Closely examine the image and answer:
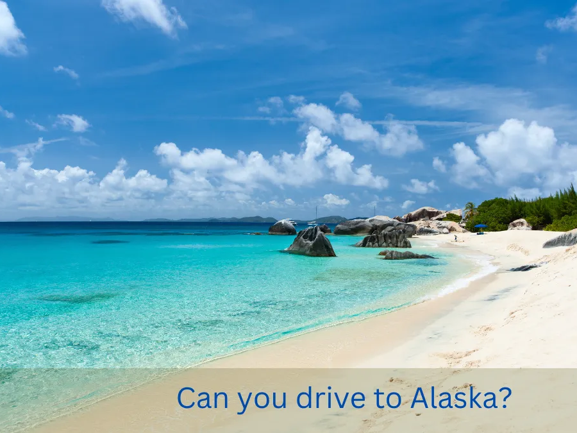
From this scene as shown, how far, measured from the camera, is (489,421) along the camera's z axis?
3546mm

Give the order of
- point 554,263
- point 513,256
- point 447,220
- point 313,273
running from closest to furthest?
point 554,263 < point 313,273 < point 513,256 < point 447,220

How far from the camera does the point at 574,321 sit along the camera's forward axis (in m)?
6.13

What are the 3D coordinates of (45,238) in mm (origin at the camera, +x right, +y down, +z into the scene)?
(-36393, 3337, 60409)

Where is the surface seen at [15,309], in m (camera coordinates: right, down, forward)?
(-8.39, 2.89, 12.50)

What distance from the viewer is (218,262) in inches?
995

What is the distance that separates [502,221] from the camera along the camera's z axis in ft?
173

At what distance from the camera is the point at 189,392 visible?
20.4 feet

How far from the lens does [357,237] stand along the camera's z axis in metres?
60.6

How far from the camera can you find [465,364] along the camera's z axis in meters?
5.62

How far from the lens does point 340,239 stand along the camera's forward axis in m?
52.4

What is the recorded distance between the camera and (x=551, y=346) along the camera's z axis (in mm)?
5325

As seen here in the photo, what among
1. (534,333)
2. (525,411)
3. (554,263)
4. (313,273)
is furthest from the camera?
(313,273)

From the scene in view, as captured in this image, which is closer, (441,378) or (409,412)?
(409,412)

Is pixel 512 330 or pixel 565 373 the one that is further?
pixel 512 330

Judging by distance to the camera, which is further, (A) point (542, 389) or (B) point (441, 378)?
(B) point (441, 378)

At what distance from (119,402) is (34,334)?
5096mm

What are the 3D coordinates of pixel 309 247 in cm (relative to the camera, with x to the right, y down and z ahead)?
(173, 240, 2881)

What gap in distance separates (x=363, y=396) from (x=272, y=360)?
2.51m

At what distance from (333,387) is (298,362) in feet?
4.50

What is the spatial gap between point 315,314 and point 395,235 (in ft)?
83.5

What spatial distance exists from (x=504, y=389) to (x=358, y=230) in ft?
205

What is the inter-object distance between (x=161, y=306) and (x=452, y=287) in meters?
10.5
